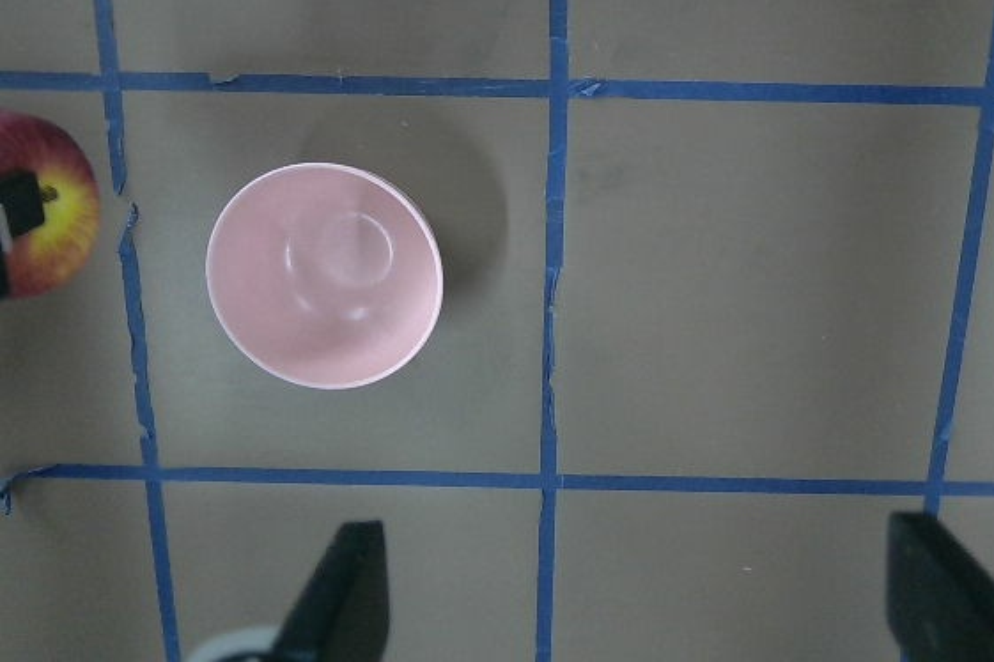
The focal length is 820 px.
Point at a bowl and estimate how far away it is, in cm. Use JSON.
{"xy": [325, 280], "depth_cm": 47.0}
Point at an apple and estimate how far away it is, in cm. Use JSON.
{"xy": [48, 188], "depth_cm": 34.9}
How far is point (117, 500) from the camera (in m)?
0.505
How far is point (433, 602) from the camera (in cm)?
52.1
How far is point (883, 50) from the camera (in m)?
0.438
